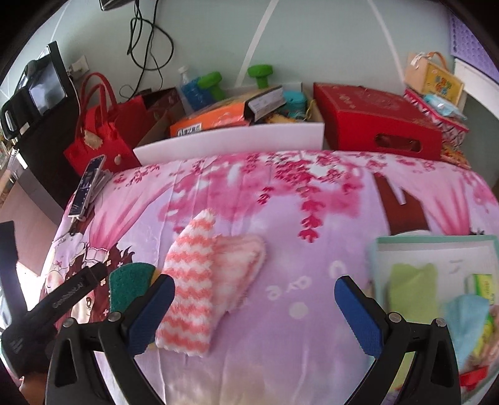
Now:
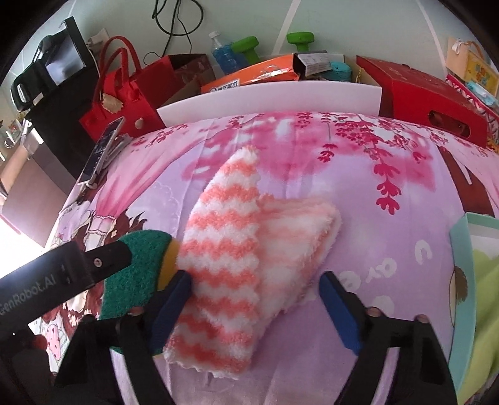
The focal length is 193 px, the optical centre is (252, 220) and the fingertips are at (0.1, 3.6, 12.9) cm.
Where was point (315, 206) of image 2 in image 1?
[247, 244]
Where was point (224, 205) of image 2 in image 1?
[191, 248]
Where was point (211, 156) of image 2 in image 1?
[179, 200]
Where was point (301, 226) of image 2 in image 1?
[236, 258]
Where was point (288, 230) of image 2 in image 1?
[228, 261]
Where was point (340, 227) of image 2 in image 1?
[264, 257]
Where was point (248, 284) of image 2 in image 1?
[206, 297]
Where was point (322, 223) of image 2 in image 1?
[249, 256]
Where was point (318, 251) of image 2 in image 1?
[248, 274]
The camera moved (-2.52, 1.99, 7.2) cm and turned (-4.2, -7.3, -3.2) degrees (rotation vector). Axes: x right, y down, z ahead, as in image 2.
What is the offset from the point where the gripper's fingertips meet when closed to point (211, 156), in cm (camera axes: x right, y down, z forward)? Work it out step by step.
In image 1: (179, 200)
Lens distortion: too large to triangulate
Estimated depth ~ 21.6 cm
Right of the camera ~ -4.9 cm
Down from the camera ~ -7.6 cm
Offset = (right, down, depth) - fingertips = (-4.9, -7.6, 21.6) - (0.1, 3.6, 12.9) = (-5.0, -11.2, 8.7) cm
Between the fingers? no
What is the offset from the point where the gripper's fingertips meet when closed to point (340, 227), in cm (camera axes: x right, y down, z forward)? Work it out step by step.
In image 1: (264, 257)
Lens distortion: too large to triangulate
Estimated depth ~ 12.6 cm
Right of the camera ~ 6.2 cm
Down from the camera ~ 0.5 cm
Offset = (right, down, depth) - fingertips = (6.2, 0.5, 12.6) - (0.1, 3.6, 12.9) = (6.1, -3.1, -0.3) cm
Between the fingers? no
